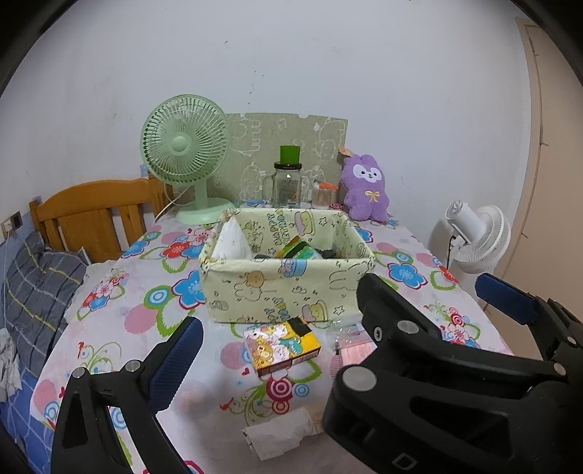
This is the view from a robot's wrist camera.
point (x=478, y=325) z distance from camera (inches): 10.3
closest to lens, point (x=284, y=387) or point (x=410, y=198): point (x=284, y=387)
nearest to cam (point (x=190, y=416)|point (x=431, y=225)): point (x=190, y=416)
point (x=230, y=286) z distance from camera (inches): 9.0
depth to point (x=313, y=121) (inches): 23.1
